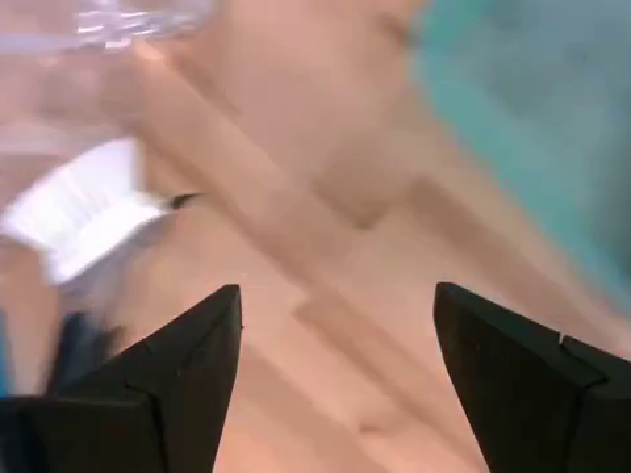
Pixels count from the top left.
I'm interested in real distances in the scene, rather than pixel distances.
How much is the distance from the spot at pixel (601, 117) to the spot at pixel (577, 58)? A rough figure will do. Write numbers in words.
Answer: One inch.
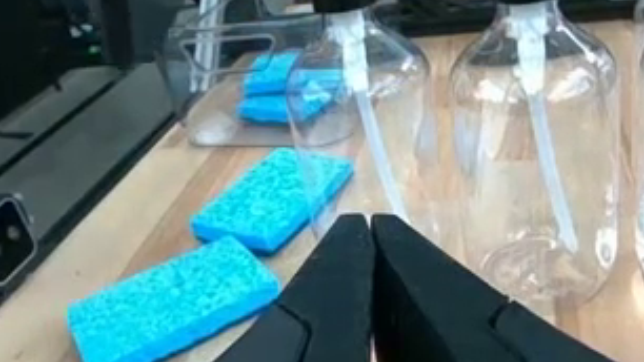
How much is the distance from the spot at pixel (512, 129) to the spot at pixel (352, 257)? A rough figure will do. Write numbers in words.
Answer: Eight inches.
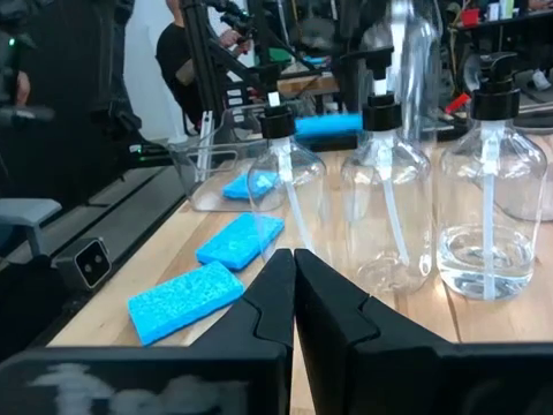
How much is the distance from the spot at pixel (111, 214) to the spot at pixel (551, 68)? A rough figure will do. Write numbers in words.
Answer: One hundred sixty-two inches.
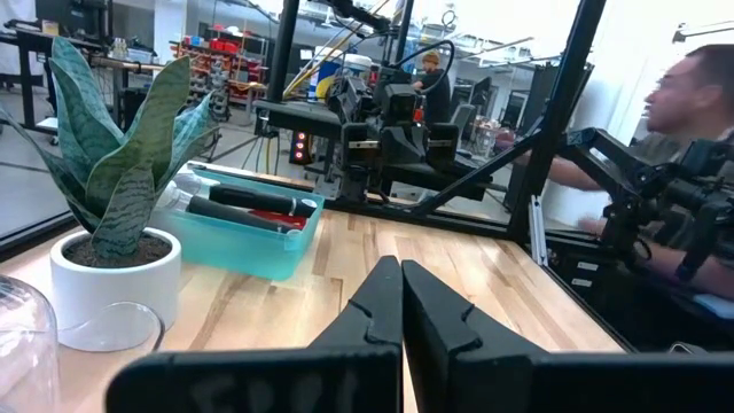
How much is the distance from the spot at pixel (170, 149) to the spot at pixel (482, 68)? A rough figure will do. Write numbers in words.
Answer: One hundred fifty-one inches.
